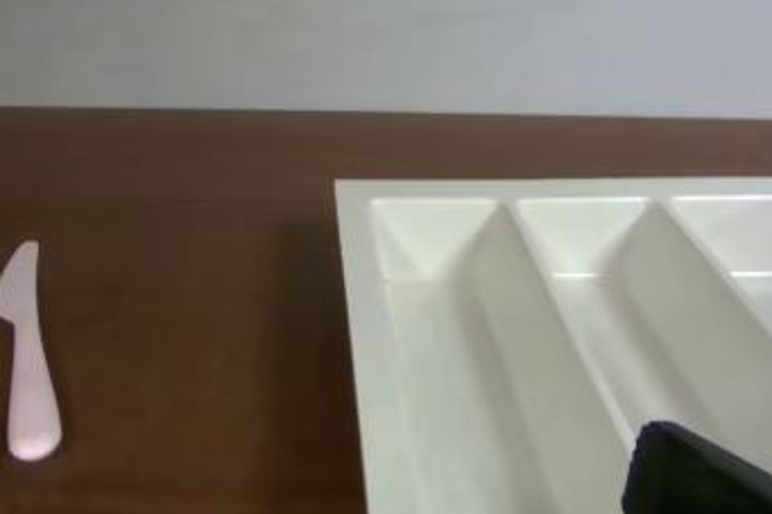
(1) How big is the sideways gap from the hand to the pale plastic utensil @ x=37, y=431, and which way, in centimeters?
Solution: 10.5 centimeters left
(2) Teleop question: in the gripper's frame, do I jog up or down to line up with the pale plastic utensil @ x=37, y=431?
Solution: down
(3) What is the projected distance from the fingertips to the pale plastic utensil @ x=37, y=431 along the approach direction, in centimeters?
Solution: 16.4 centimeters
